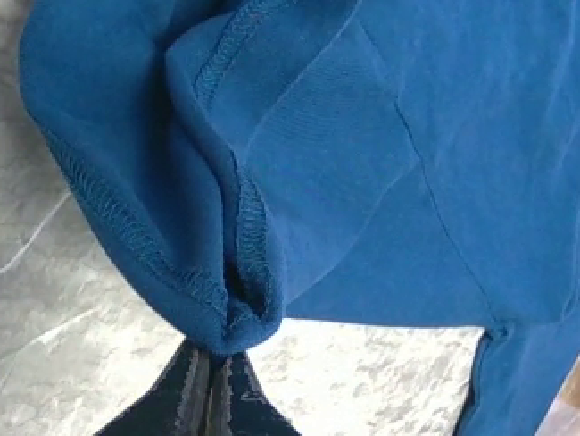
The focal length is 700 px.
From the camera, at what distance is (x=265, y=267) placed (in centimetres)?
16.2

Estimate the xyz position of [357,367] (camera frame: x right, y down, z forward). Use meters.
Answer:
(0.036, 0.080, 0.370)

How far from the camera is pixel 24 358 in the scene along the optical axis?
0.221 meters

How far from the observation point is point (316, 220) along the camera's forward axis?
0.291m

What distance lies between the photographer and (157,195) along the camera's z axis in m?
0.177

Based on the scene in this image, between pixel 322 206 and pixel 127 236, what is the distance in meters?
0.139

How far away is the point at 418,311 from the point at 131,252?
24.8 cm

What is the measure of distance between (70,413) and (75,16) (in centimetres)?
13.6

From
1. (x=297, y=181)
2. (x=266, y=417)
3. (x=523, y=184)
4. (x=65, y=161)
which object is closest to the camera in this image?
(x=266, y=417)

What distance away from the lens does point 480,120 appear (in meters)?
0.364

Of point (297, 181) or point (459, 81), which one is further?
point (459, 81)

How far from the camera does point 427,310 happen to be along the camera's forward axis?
38.5cm

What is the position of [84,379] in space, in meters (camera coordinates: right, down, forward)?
(-0.073, 0.058, 0.242)

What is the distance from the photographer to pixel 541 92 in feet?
1.263

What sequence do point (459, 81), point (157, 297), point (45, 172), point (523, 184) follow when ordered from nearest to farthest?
point (157, 297), point (45, 172), point (459, 81), point (523, 184)

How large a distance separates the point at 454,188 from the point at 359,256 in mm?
69

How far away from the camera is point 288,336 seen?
0.320 m

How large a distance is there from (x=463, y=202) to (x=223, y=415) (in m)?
0.295

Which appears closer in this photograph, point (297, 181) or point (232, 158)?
point (232, 158)

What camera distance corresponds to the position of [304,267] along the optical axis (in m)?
0.289

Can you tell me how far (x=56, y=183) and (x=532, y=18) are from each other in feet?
0.840

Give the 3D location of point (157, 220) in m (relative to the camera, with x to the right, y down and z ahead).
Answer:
(-0.032, 0.001, 0.168)

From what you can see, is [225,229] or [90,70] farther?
[90,70]
